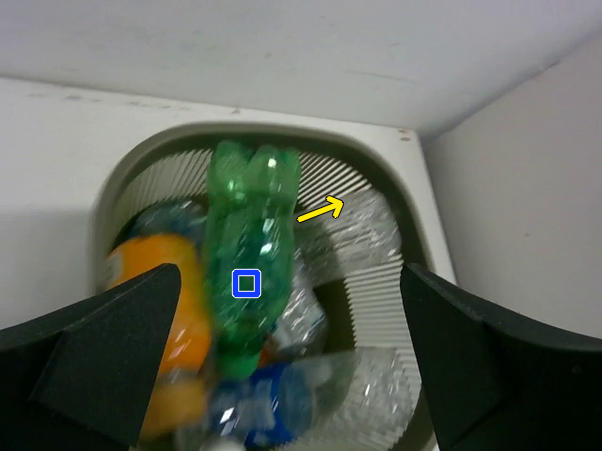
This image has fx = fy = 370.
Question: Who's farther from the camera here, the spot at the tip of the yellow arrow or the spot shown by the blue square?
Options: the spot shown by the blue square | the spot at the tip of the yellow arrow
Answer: the spot at the tip of the yellow arrow

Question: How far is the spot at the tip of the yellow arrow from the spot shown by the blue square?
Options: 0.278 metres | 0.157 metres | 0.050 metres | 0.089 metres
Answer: 0.157 metres

